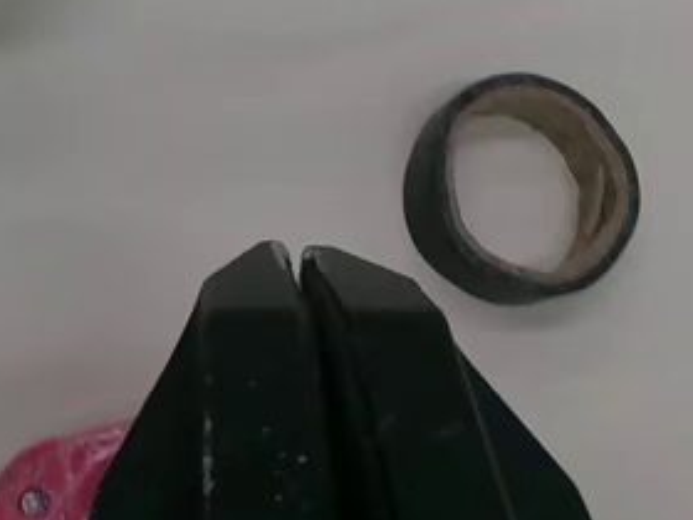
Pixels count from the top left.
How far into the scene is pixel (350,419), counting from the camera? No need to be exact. 3 inches
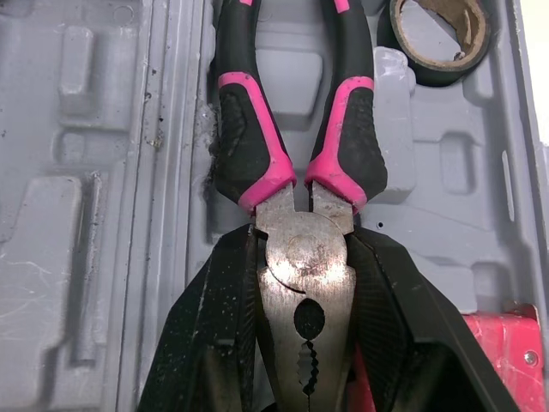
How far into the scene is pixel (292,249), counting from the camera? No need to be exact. 3 inches
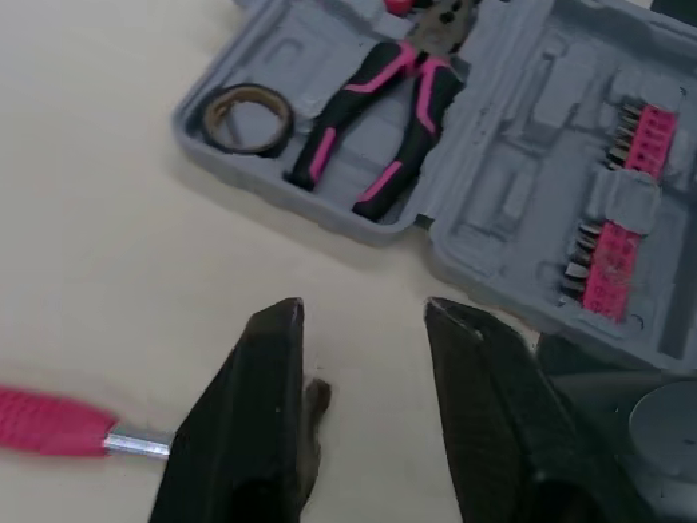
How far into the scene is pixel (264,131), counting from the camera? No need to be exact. 10 inches
